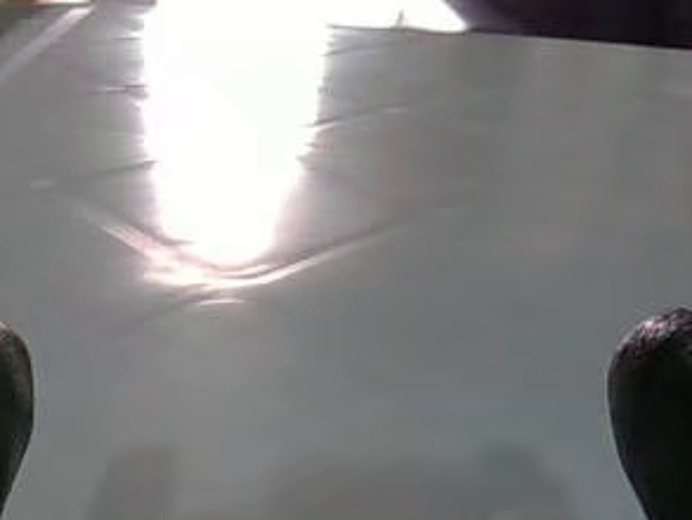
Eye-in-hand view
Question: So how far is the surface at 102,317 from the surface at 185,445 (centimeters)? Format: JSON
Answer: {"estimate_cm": 6.9}

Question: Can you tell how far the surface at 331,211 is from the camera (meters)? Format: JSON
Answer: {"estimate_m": 0.372}

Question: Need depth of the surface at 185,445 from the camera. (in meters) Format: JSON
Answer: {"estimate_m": 0.215}

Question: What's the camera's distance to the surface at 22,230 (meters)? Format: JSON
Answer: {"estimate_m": 0.324}

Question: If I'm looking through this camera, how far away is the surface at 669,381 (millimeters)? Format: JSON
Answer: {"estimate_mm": 95}

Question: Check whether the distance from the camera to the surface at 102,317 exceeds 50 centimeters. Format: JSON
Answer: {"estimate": false}

